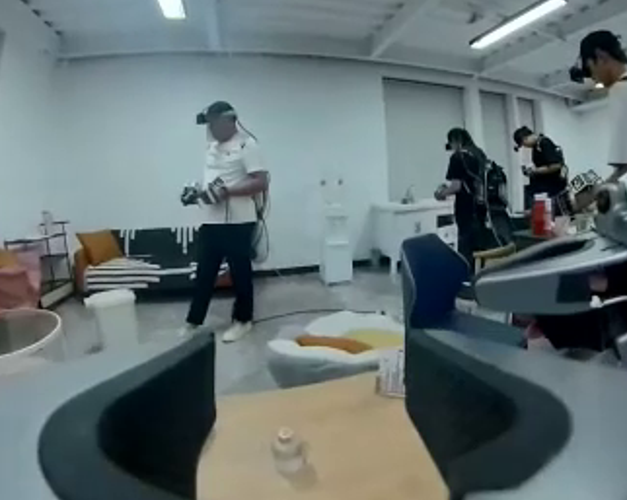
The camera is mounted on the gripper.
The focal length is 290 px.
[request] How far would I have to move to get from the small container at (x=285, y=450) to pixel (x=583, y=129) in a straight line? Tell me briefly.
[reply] They're about 25.4 feet apart.
